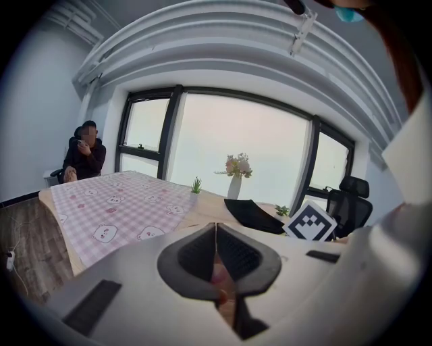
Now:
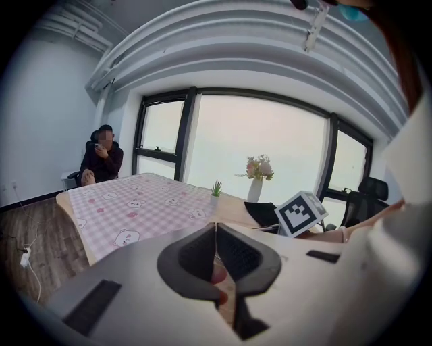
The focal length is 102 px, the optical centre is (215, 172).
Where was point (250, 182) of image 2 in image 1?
[229, 179]
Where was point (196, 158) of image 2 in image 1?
[180, 156]
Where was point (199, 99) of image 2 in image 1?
[184, 98]
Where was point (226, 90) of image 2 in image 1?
[211, 90]
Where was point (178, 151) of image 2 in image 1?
[161, 149]
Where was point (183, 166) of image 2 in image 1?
[166, 164]
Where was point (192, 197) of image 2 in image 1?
[172, 194]
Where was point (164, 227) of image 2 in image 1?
[141, 222]
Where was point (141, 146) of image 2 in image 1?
[124, 143]
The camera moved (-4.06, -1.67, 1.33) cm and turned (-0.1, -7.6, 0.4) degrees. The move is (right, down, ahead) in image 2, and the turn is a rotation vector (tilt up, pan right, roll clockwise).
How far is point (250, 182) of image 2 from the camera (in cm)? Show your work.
Same point in image 1: (229, 179)
Lens distortion: small
Without the rotation = (229, 179) rotated by (0.1, 7.6, -0.4) degrees = (243, 179)
Shift in x = 243 − 250 = -7 px, too small to triangulate
Depth ≈ 109.6 cm
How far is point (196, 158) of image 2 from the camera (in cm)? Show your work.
Same point in image 1: (180, 156)
Lens distortion: small
Without the rotation = (180, 156) rotated by (0.1, 7.6, -0.4) degrees = (194, 157)
Shift in x = 194 − 196 = -2 px, too small to triangulate
Depth ≈ 122.8 cm
